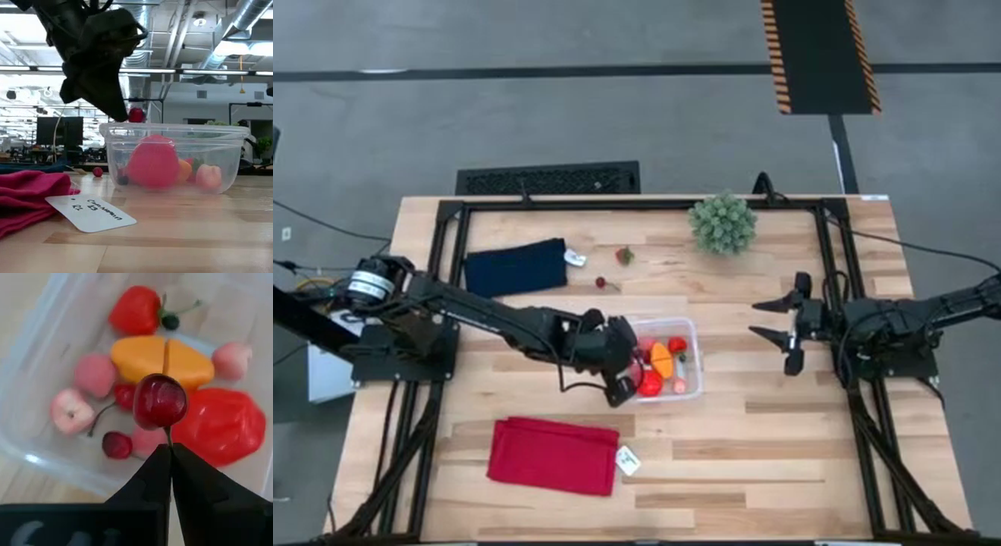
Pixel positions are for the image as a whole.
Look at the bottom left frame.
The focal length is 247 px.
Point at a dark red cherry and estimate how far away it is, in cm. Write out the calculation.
Location: (160, 403)
Edge pixels: (159, 427), (162, 373)
Size in the image = sqrt((162 - 159)^2 + (427 - 373)^2) = 54 px
Real size: about 2.2 cm
Distance = focal length * real size / size in the image = 247 * 2.2 / 54 = 10.1 cm
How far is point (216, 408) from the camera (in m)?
0.151
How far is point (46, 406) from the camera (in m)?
0.189
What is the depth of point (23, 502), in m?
0.173
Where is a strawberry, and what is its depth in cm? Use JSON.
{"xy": [134, 311], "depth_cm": 18.1}
